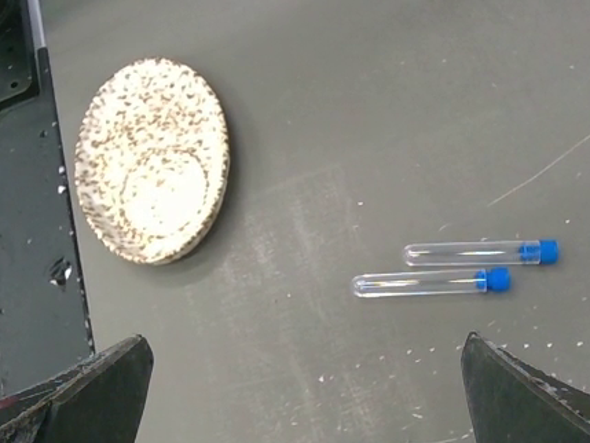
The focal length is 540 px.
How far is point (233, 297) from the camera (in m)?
0.337
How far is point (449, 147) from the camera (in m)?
0.340
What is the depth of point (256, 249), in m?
0.344
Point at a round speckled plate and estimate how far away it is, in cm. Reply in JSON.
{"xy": [151, 157], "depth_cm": 37.8}
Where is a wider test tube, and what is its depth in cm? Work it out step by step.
Pixel: (486, 253)
Endpoints: (403, 255), (557, 251)
Span in pixels = √((557 − 403)² + (255 − 251)²) = 154 px
Actual span ≈ 8.5 cm
Distance = focal length × actual span / span in pixels = 540 × 8.5 / 154 = 29.8 cm
